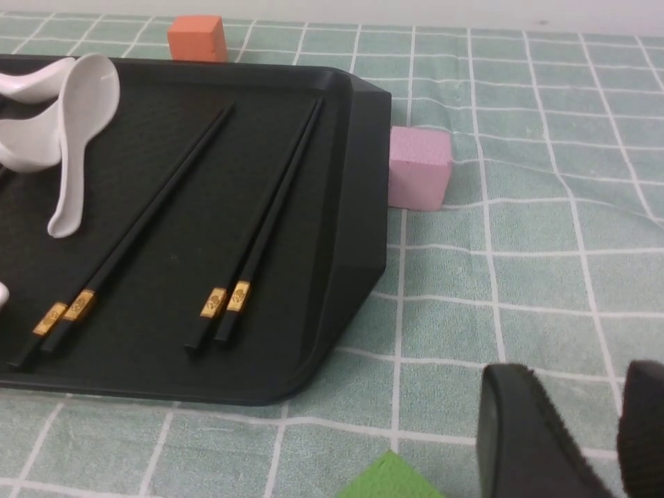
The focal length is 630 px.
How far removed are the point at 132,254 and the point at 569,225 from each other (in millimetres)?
250

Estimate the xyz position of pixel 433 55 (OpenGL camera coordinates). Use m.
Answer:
(0.089, 0.170, -0.558)

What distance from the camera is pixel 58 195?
0.39 m

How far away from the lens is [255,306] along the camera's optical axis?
0.31 meters

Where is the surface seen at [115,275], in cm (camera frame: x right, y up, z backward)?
(-11.5, -1.4, -33.4)

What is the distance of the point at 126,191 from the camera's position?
39.0cm

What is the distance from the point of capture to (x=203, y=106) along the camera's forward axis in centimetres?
46.9

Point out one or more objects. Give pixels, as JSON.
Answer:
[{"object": "green block", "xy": [390, 481]}]

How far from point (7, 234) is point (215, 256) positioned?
0.13 m

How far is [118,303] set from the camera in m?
0.32

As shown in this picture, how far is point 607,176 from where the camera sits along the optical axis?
42.3 centimetres

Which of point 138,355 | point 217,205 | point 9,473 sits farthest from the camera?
point 217,205

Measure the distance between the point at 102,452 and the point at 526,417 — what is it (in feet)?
0.71

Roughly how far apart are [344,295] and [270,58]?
33.5 centimetres

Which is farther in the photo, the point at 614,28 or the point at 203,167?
the point at 614,28

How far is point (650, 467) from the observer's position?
105 millimetres

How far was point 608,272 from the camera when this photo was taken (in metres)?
0.34

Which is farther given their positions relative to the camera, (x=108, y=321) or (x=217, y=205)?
(x=217, y=205)
